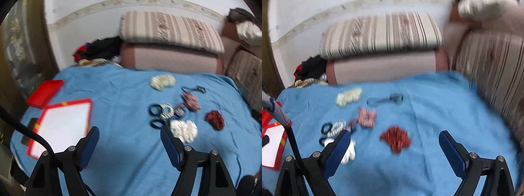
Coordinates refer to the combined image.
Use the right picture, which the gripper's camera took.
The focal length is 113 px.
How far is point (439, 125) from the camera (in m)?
0.339
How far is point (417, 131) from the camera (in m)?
0.341
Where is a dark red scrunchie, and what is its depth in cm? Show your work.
Location: (396, 139)
Edges: (389, 146), (405, 130)
Apparent span = sqrt((405 - 389)^2 + (146 - 130)^2) = 23 px
Physical span ≈ 6.3 cm
Distance = focal length * physical span / apparent span = 113 * 6.3 / 23 = 31.0 cm
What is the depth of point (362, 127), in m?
0.370
